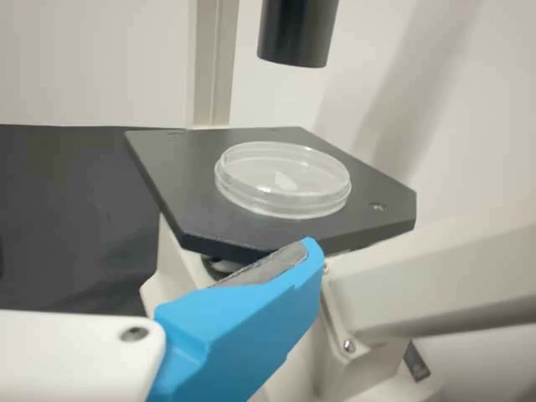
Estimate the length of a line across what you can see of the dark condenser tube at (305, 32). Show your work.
Real size ≈ 4.4 cm
Opposite edges: (260, 27), (332, 35)
Size in the image = √((332 − 260)² + (35 − 27)²) = 72 px
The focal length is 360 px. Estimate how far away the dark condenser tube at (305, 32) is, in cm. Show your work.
Depth = focal length × real size / size in the image = 360 × 4.4 / 72 = 22.0 cm
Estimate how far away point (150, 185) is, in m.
0.242
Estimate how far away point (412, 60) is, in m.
0.394
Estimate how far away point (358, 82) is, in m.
0.462
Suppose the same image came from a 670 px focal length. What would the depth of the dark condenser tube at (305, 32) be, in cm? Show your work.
Depth = focal length × real size / size in the image = 670 × 4.4 / 72 = 40.9 cm
